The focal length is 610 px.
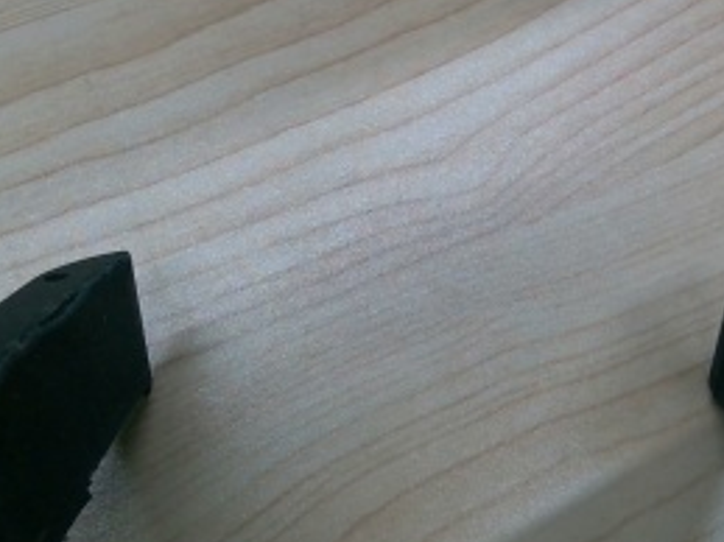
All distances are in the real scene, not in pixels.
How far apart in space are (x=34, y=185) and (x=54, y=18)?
0.135ft

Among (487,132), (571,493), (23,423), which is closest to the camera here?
(23,423)

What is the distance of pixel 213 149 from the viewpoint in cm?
11.6

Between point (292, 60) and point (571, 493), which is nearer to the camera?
point (571, 493)

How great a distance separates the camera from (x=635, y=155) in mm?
114

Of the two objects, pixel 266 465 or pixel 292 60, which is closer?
pixel 266 465

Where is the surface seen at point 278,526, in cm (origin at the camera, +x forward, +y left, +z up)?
(8.8, 1.2, -3.8)

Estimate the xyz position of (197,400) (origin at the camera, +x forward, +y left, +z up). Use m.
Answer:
(0.096, 0.026, -0.021)

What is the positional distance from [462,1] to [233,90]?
53mm

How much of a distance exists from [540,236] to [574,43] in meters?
0.047

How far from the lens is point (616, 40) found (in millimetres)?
126

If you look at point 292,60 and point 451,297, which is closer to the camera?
point 451,297

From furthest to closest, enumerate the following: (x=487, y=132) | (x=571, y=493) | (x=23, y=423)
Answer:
(x=487, y=132)
(x=571, y=493)
(x=23, y=423)

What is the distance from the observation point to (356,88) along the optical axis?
0.122 metres

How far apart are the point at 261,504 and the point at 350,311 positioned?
0.033m

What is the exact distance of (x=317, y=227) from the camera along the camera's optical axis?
109mm

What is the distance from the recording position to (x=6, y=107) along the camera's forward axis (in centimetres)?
12.1

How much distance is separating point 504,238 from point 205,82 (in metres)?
0.067

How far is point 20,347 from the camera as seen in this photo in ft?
0.207

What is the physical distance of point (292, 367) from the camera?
0.323ft

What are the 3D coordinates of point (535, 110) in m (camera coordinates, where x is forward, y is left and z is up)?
(0.119, -0.034, 0.032)

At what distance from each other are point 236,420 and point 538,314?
0.052 metres

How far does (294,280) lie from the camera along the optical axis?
10.5cm
